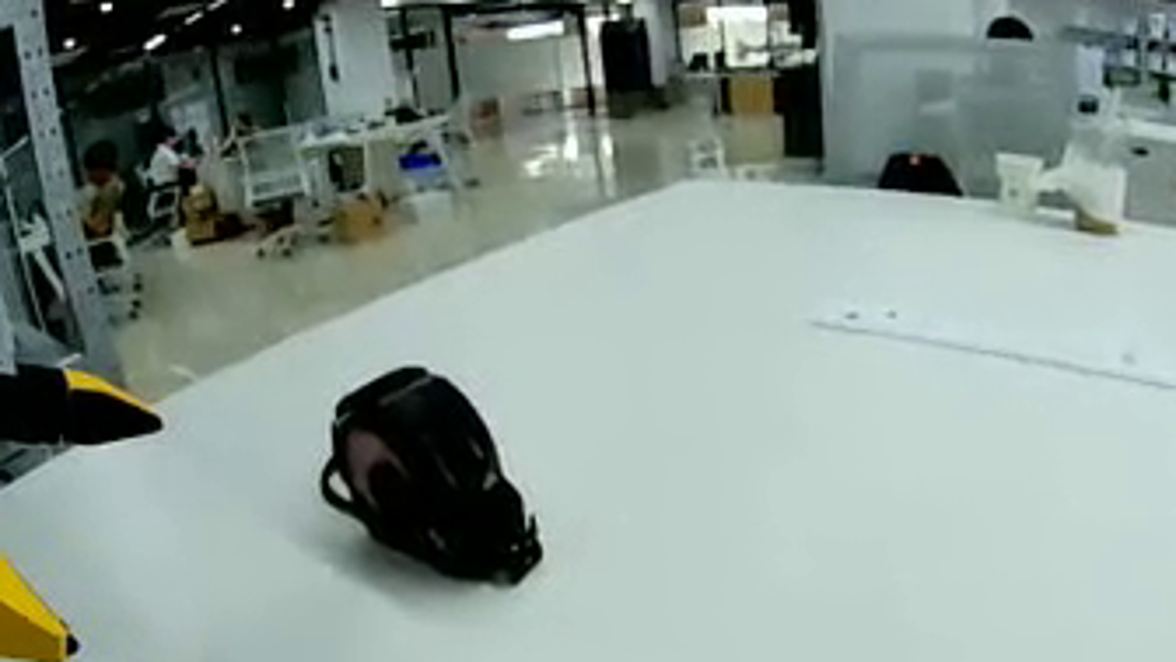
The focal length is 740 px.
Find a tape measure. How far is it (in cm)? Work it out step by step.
Location: (428, 474)
Endpoints: (345, 396), (526, 577)
Apparent span = sqrt((526 - 345)^2 + (577 - 396)^2) = 256 px
Physical span: about 11.5 cm
Distance = focal length * physical span / apparent span = 740 * 11.5 / 256 = 33.2 cm
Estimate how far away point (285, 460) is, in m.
0.46
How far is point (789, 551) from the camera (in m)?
0.32
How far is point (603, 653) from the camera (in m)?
0.28
